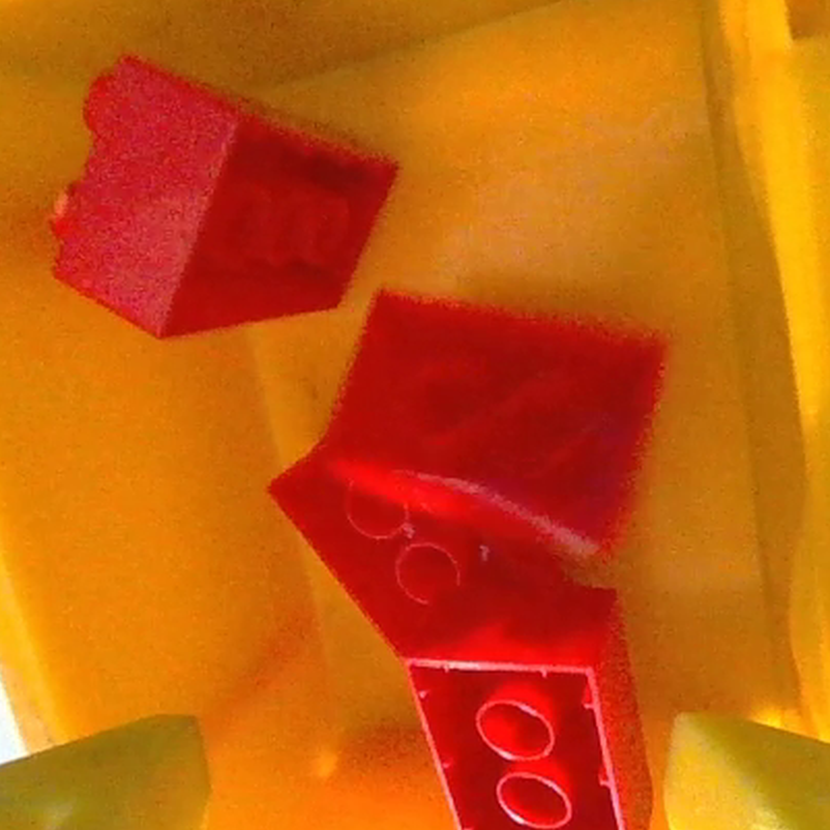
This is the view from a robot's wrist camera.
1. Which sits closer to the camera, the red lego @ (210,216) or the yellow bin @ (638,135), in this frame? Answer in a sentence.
Between the red lego @ (210,216) and the yellow bin @ (638,135), the one closer to the camera is the red lego.
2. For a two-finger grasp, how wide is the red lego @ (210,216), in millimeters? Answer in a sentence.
The real-world width of the red lego @ (210,216) is close to 33 mm.
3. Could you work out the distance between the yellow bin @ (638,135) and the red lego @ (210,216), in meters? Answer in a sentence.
Going straight from the yellow bin @ (638,135) to the red lego @ (210,216) covers 0.079 m.
